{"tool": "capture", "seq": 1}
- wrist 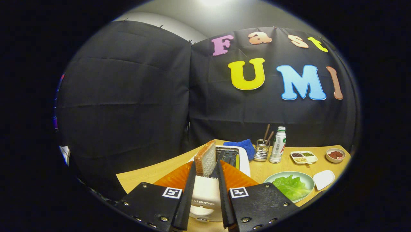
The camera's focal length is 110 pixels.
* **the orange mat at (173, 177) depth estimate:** 89 millimeters
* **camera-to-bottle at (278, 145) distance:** 392 millimeters
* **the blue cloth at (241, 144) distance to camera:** 542 millimeters
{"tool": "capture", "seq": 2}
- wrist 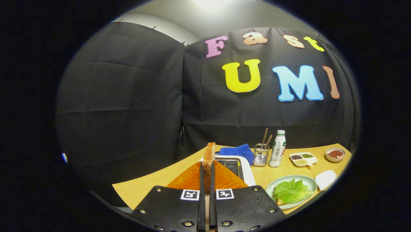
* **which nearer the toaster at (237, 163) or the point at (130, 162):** the toaster at (237, 163)
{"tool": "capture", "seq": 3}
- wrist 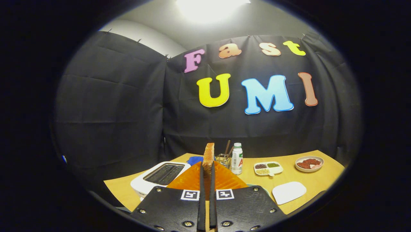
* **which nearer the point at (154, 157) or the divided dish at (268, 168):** the divided dish at (268, 168)
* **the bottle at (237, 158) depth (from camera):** 471 millimeters
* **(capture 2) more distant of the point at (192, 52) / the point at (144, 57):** the point at (192, 52)
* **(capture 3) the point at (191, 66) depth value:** 946 millimeters
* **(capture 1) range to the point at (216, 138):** 913 millimeters
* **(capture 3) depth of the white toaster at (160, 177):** 235 millimeters
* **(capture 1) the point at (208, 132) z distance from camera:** 956 millimeters
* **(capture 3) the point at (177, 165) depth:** 328 millimeters
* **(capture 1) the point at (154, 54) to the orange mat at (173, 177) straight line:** 1005 millimeters
